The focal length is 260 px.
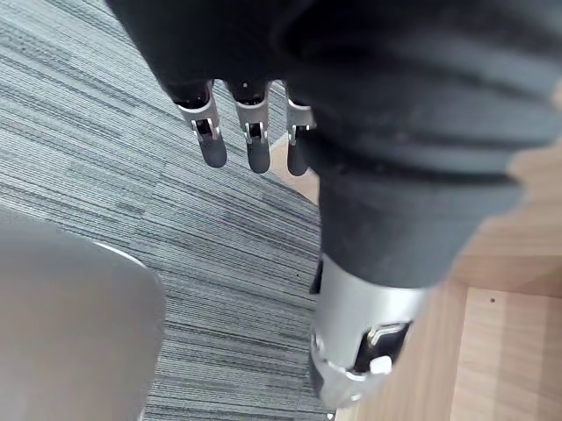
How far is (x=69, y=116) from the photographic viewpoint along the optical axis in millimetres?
501

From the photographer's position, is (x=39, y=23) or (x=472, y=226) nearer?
(x=472, y=226)

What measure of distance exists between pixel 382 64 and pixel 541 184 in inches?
14.85

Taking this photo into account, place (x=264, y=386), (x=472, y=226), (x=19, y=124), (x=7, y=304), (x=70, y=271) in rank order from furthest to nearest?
(x=264, y=386) > (x=19, y=124) > (x=70, y=271) > (x=7, y=304) > (x=472, y=226)

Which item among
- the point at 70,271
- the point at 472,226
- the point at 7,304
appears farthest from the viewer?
the point at 70,271

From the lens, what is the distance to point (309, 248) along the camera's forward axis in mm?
697

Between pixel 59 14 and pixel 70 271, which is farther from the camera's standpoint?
pixel 59 14

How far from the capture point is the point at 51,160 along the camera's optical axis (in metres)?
0.482

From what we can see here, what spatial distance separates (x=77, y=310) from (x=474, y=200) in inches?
5.39

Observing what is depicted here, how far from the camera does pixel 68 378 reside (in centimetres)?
9.6

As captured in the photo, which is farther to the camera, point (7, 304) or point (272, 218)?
point (272, 218)

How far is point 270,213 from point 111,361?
55.3 centimetres

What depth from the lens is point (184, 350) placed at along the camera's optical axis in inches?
21.50

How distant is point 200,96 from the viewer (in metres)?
0.125

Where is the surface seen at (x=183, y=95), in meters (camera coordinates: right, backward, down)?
(-0.047, -0.117, -0.054)

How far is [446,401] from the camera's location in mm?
764

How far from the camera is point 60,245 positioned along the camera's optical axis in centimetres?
11.9

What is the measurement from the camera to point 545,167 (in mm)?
280

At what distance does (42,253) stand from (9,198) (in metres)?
0.512

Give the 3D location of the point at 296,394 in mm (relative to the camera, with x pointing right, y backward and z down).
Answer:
(18, -643, 424)

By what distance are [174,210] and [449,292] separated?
2.658 feet

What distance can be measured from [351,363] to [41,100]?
2.210 ft

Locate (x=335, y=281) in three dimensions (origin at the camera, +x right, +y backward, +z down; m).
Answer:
(0.012, -0.066, 0.016)
